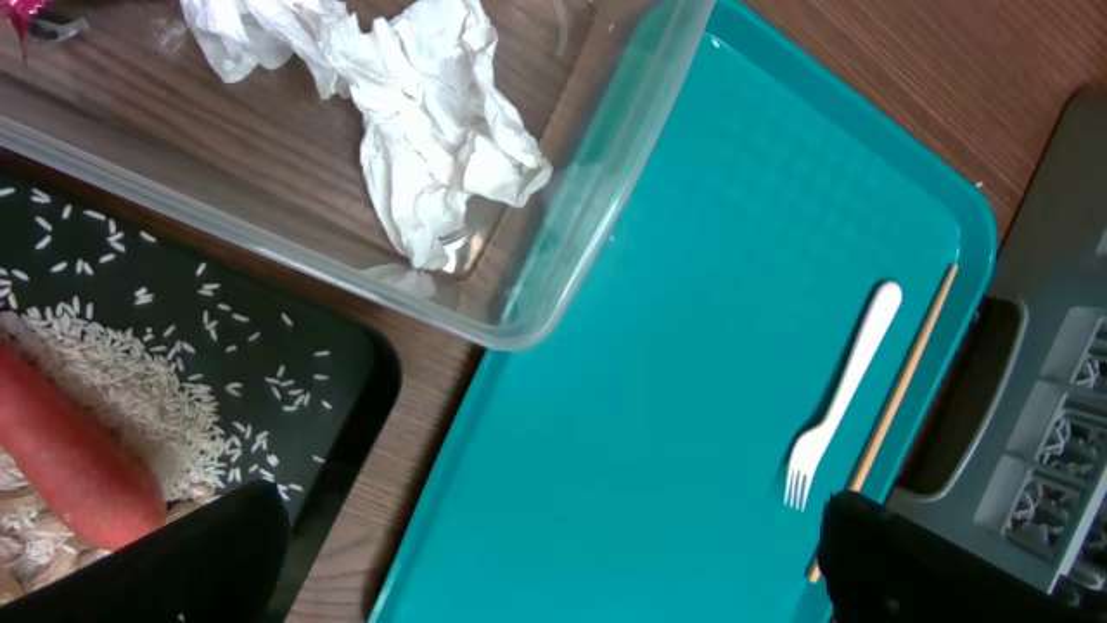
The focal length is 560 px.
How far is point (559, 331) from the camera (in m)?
0.304
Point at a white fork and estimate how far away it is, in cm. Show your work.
Pixel: (883, 310)
Edge pixels: (786, 504), (891, 282)
Apparent size = √((891 − 786)² + (504 − 282)²) = 246 px
Actual size ≈ 16.1 cm
Depth = focal length × actual size ÷ apparent size = 560 × 16.1 ÷ 246 = 36.7 cm
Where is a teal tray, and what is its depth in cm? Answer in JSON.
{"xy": [601, 513], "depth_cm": 33.1}
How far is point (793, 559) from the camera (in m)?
0.386
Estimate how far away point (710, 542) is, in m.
0.361
